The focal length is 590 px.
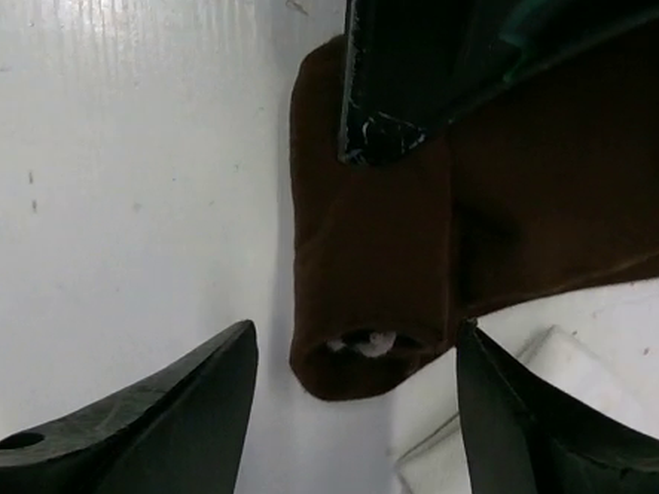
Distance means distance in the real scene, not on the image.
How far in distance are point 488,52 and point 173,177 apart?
0.095 m

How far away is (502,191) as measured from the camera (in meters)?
0.176

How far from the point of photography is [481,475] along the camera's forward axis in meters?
0.111

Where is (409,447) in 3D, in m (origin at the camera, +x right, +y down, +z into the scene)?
(0.028, 0.070, 0.202)

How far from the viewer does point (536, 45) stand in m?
0.123

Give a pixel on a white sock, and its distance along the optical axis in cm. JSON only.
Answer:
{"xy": [436, 481], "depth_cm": 20.6}

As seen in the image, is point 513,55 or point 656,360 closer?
point 513,55

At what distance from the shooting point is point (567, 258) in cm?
18.0

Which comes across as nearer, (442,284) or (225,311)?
(442,284)

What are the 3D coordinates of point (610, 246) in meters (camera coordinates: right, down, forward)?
(0.090, 0.000, 0.180)

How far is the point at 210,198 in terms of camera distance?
0.176 metres

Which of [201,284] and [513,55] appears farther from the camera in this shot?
[201,284]

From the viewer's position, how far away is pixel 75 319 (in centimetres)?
17.9

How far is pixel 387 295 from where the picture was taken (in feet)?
0.488

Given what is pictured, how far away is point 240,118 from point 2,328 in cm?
9.3

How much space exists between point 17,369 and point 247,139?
9.7 centimetres

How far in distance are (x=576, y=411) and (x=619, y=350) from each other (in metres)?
0.136

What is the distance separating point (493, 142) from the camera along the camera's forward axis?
17.3cm
